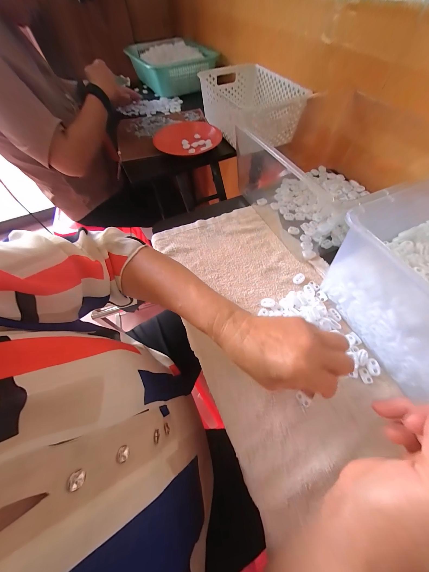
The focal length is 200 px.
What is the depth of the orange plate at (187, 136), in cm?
59.5
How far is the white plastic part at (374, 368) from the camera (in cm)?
26.6
